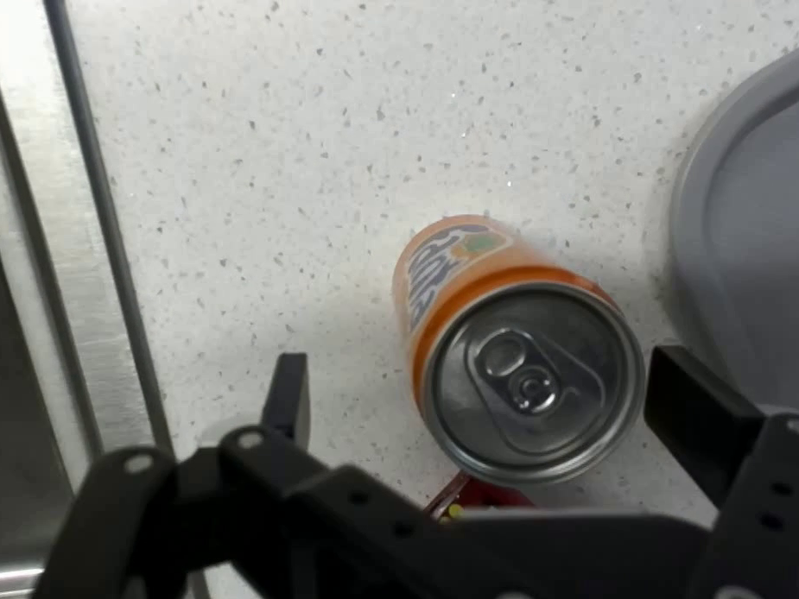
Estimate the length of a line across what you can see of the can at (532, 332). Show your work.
True size ≈ 5.3 cm
Edge pixels: (416, 402), (602, 291)
Size in the image = √((602 - 416)² + (402 - 291)²) = 217 px
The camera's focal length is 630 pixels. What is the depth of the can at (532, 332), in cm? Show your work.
Depth = focal length · true size / size in the image = 630 · 5.3 / 217 = 15.4 cm
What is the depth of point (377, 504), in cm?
9.1
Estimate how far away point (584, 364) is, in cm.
15.8
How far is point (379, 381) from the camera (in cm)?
26.7
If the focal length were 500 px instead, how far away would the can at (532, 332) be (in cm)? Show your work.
Depth = focal length · true size / size in the image = 500 · 5.3 / 217 = 12.2 cm
